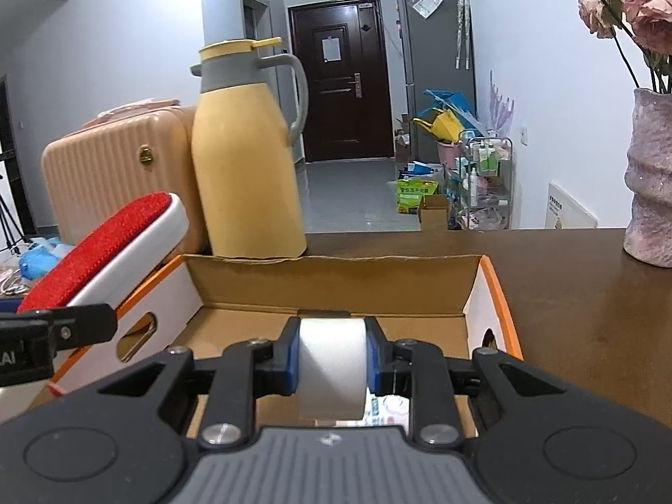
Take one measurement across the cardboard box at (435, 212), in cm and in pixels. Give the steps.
Real span ≈ 18.1 cm
Edges: (418, 212), (449, 212)
Span in pixels = 449 − 418 = 31 px
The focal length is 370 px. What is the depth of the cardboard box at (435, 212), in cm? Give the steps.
Depth = focal length × real span / span in pixels = 370 × 18.1 / 31 = 216.0 cm
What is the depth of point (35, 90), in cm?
273.6
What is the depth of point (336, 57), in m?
4.27
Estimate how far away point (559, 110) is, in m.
1.14
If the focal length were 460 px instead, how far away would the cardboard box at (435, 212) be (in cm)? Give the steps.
Depth = focal length × real span / span in pixels = 460 × 18.1 / 31 = 268.6 cm
